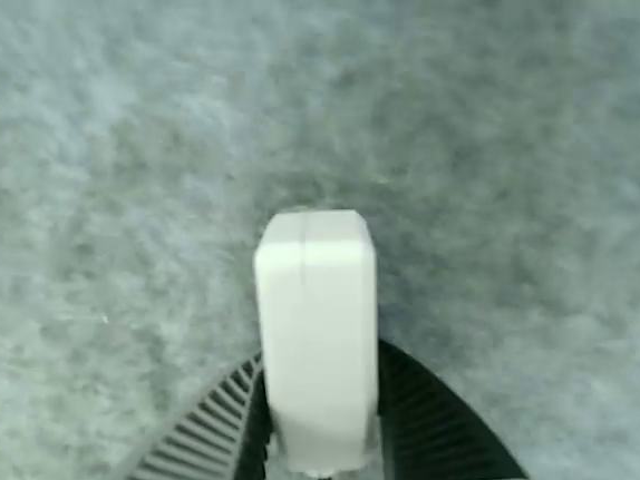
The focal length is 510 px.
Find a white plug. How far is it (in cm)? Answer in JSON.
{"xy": [314, 258], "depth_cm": 8.4}
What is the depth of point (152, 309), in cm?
11.5
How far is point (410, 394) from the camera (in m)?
0.099
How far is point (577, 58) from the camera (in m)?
0.104
